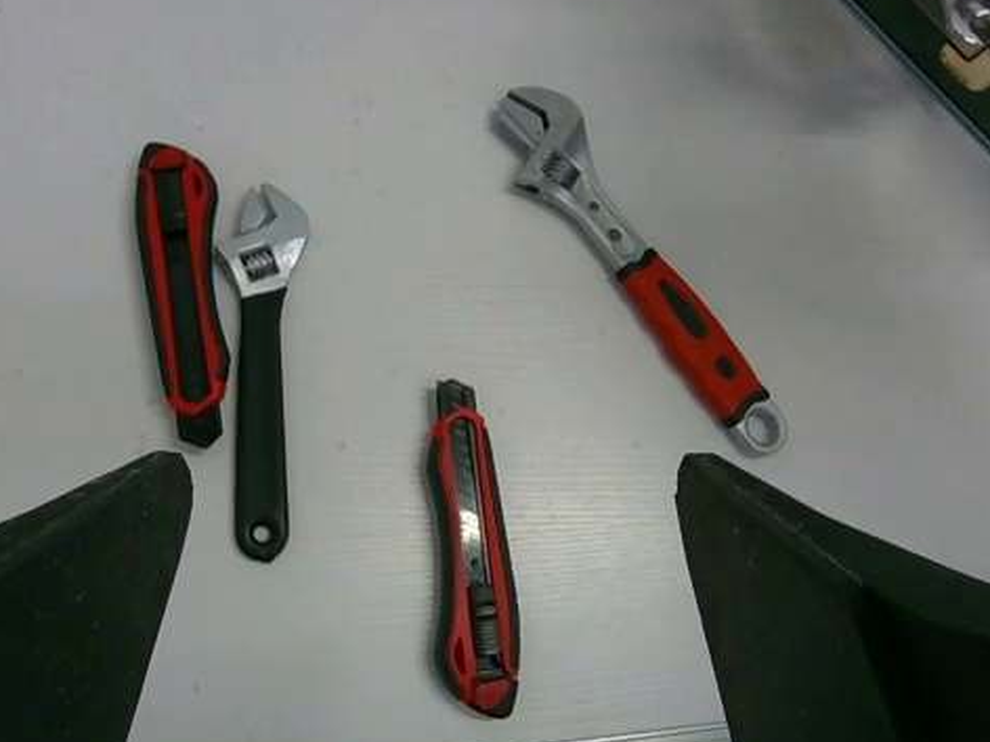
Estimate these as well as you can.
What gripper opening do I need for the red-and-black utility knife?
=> The real width of the red-and-black utility knife is roughly 3.3 cm.
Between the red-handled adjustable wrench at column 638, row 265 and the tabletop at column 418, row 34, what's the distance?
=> The straight-line distance between the red-handled adjustable wrench at column 638, row 265 and the tabletop is 18.9 cm.
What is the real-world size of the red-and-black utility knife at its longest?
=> Lengthwise, the red-and-black utility knife comes in at around 15.4 cm.
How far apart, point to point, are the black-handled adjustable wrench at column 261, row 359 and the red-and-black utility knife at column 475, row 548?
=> Between the black-handled adjustable wrench at column 261, row 359 and the red-and-black utility knife, the distance is 13.7 cm.
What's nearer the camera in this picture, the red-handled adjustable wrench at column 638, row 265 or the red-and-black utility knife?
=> In the depth comparison of the red-handled adjustable wrench at column 638, row 265 and the red-and-black utility knife, the closer one is the red-and-black utility knife.
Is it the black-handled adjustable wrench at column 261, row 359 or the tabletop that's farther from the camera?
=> As for the black-handled adjustable wrench at column 261, row 359 and the tabletop, the farther away is the tabletop.
